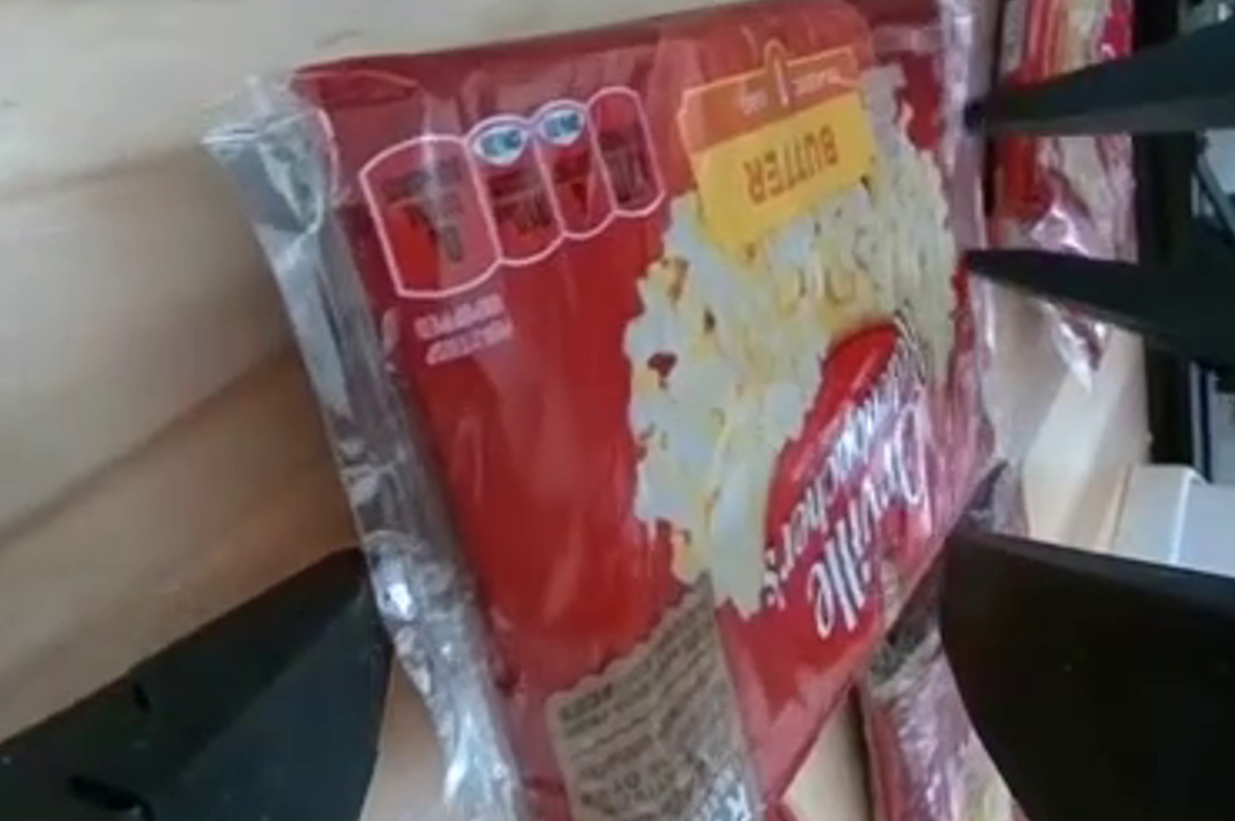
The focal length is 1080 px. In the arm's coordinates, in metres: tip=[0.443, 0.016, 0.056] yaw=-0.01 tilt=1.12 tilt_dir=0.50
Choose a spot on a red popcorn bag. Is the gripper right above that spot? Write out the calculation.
Red popcorn bag: at (615, 228)
Going straight down, the gripper lands at: (577, 585)
Gap right in the image ≈ 0.006 m
Gap up in the image ≈ 0.040 m
Image right, in the arm's axes = (cos(yaw), sin(yaw)) = (cos(-0.01), sin(-0.01)) = (1.000, -0.010)
Image up, in the arm's axes = (-sin(yaw), cos(yaw)) = (0.010, 1.000)
Move = gap right × image right + gap up × image up = 0.006 × (1.000, -0.010) + 0.040 × (0.010, 1.000) = (0.006, 0.040) m
Target = tip + move = (0.443, 0.016) + (0.006, 0.040) = (0.449, 0.056) m
Distance to move = √(0.006² + 0.040²) = 0.040 m
Lined up (within 0.02 m)? 0.040 ≥ 0.02, so no
